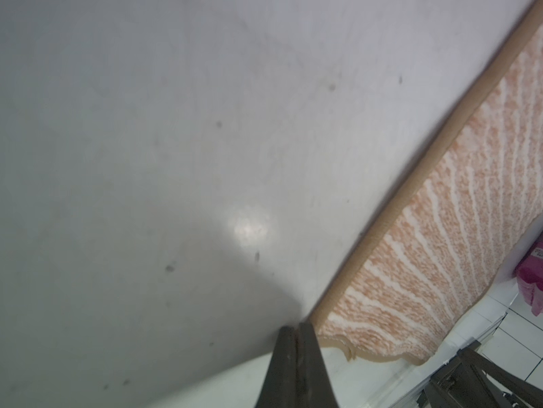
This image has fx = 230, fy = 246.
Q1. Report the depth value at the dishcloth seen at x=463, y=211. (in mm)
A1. About 112 millimeters.

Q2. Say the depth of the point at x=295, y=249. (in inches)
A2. About 3.0 inches.

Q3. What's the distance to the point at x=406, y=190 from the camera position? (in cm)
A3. About 8.7 centimeters.

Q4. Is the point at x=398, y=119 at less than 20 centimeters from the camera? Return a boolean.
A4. True

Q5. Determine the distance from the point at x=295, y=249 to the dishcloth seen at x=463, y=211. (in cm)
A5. About 9.7 centimeters.

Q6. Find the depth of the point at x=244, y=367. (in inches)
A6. About 3.6 inches.

